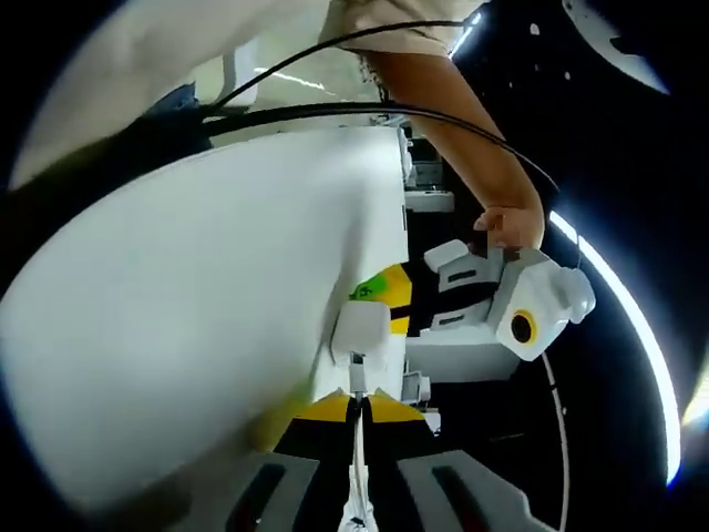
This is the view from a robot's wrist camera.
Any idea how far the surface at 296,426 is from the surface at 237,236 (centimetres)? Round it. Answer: Roughly 7 cm in a straight line.
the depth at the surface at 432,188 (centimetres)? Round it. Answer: It's about 497 cm away.
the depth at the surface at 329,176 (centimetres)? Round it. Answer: Depth: 16 cm.
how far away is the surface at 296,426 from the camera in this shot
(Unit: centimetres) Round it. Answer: 7 cm.
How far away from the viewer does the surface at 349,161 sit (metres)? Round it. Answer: It's 0.21 m away.
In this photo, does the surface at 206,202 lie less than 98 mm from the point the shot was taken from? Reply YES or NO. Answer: YES
